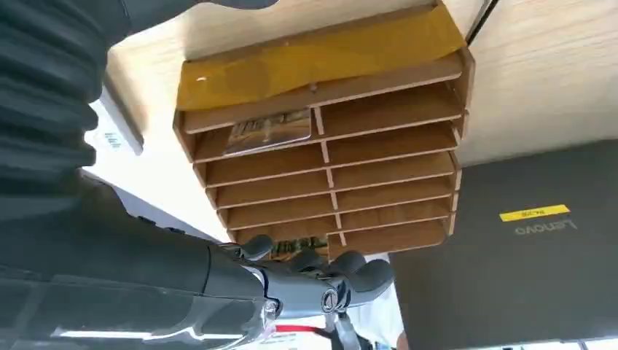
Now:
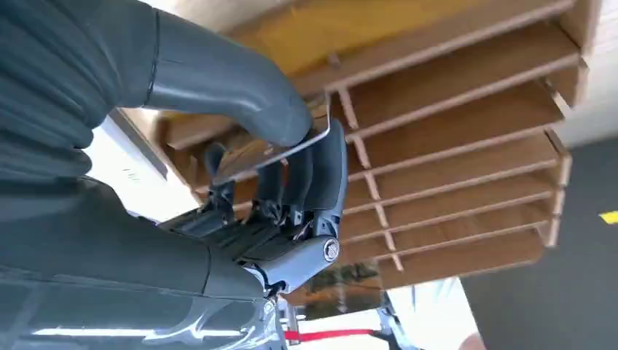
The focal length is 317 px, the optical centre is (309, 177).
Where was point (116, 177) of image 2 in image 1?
[98, 141]
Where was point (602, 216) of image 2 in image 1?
[500, 215]
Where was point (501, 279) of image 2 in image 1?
[420, 259]
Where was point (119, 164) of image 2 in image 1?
[104, 129]
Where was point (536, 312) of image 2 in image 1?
[442, 284]
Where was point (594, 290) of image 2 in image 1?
[485, 269]
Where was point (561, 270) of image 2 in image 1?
[465, 254]
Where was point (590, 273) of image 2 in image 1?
[485, 256]
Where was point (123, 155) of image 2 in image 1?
[109, 121]
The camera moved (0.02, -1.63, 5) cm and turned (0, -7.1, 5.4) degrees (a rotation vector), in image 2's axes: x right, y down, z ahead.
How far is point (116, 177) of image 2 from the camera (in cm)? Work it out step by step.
Same point in image 1: (98, 141)
Lens distortion: small
Without the rotation = (98, 141) rotated by (0, 7.1, -5.4) degrees = (148, 160)
Parallax in x = 148 - 116 = 32 px
Pixels from centre = 148 - 309 = -161 px
Depth = (focal length × move right - pixels from centre × move ahead) / parallax = (317 × 0.02 - (-161) × 5) / 32 = (6.34 - (-805)) / 32 = 811.34 / 32 = 25.4 cm
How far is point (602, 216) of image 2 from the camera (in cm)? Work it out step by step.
Same point in image 1: (500, 215)
Lens distortion: small
Without the rotation = (500, 215) rotated by (0, 7.1, -5.4) degrees = (561, 197)
Parallax in x = 561 - 602 = -41 px
Pixels from centre = 561 - 309 = 252 px
Depth = (focal length × move right - pixels from centre × move ahead) / parallax = (317 × 0.02 - 252 × 5) / (-41) = (6.34 - 1260) / (-41) = -1253.66 / (-41) = 30.6 cm
